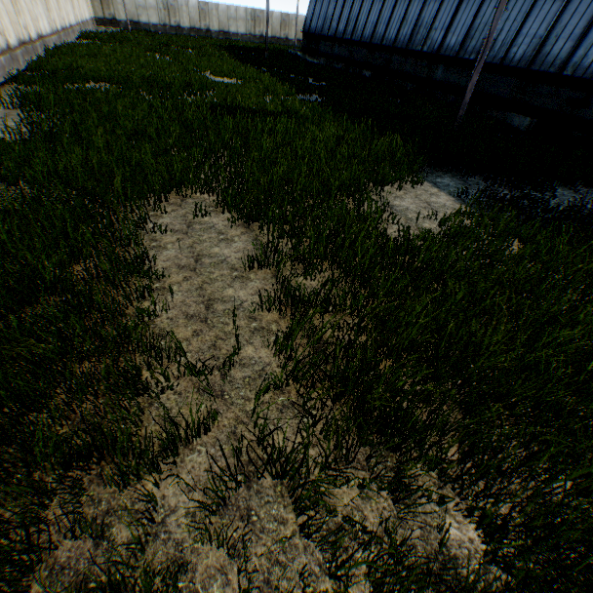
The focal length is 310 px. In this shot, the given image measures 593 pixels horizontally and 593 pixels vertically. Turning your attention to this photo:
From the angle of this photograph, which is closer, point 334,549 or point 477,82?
point 334,549

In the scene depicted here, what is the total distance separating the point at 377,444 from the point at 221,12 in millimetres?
54892

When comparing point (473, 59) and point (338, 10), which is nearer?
point (473, 59)

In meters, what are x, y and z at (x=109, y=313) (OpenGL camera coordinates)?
(-1.98, -0.18, -3.33)

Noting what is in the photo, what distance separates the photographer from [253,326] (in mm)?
3616

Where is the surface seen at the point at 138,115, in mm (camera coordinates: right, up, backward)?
(-4119, 4704, -8130)

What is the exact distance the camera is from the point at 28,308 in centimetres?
348

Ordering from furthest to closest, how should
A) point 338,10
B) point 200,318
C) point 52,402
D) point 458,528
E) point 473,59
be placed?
1. point 338,10
2. point 473,59
3. point 200,318
4. point 52,402
5. point 458,528

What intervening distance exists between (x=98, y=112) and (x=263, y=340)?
9.36m

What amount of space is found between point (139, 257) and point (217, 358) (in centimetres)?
193

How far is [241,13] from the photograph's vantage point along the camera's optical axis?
41.3 m

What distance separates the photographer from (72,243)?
13.0 feet

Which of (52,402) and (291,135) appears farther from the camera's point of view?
(291,135)

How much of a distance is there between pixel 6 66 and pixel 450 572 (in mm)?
18007

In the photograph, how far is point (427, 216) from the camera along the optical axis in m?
6.15

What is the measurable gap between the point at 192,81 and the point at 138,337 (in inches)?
586

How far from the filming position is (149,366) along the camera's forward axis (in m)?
2.99

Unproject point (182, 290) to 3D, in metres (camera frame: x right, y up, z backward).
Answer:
(-1.44, 0.08, -3.97)

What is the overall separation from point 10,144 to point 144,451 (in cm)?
812

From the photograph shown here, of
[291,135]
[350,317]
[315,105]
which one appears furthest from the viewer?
[315,105]

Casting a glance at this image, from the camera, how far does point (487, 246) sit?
5093 mm

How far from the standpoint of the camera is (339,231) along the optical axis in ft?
14.5

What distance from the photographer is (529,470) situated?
96.7 inches
